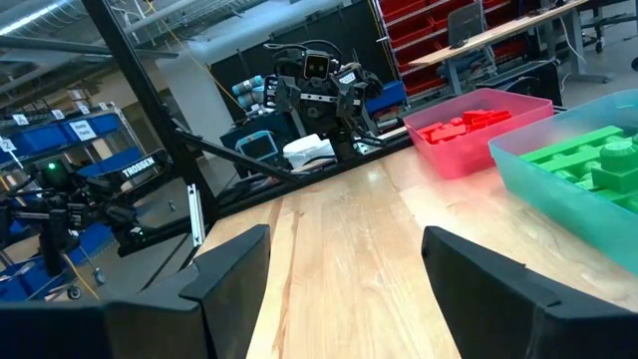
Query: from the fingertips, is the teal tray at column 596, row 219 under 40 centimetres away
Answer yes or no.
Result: yes
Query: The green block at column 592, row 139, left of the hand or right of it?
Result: right
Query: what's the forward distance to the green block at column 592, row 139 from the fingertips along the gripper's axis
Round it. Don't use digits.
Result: twenty-nine centimetres
